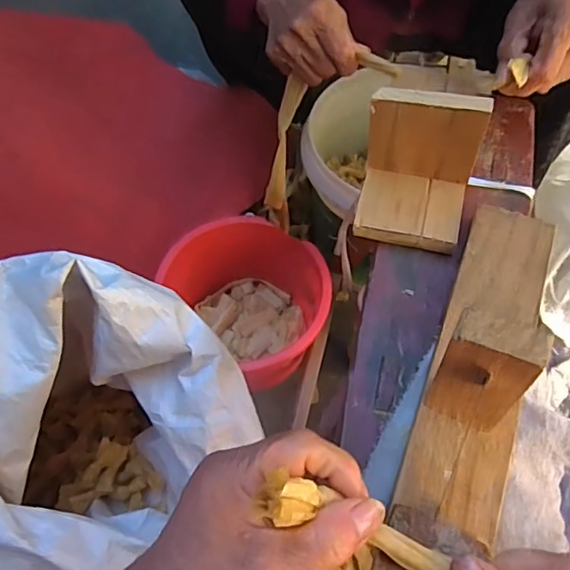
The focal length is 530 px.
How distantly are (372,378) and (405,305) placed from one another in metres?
0.065

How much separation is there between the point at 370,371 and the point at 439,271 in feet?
0.330

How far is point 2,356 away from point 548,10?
1.704 ft

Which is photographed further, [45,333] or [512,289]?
[45,333]

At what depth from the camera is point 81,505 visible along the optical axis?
1.893 feet

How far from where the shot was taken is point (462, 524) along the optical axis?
301 mm

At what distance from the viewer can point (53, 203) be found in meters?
0.860

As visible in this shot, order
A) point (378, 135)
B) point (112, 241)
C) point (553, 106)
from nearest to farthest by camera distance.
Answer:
point (378, 135) → point (553, 106) → point (112, 241)

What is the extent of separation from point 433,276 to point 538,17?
230mm

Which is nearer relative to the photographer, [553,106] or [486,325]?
[486,325]

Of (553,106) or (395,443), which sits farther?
(553,106)

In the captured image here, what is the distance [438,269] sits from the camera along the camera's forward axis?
41.1 cm

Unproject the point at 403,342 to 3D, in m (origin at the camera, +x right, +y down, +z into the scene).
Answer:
(0.085, 0.041, 0.380)

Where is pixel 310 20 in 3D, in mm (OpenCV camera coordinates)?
(23, -236, 475)

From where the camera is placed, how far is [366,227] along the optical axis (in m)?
0.418

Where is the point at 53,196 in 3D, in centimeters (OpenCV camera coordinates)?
(-37.4, -14.4, 86.0)

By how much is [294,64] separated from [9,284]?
326 mm

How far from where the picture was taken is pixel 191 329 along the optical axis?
0.480m

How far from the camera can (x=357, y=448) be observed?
0.344m

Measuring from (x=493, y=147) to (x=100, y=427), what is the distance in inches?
21.26

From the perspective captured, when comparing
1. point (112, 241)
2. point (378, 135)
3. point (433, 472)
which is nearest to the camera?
point (433, 472)

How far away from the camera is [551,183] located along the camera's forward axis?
0.801 metres

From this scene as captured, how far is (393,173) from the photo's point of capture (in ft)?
1.434
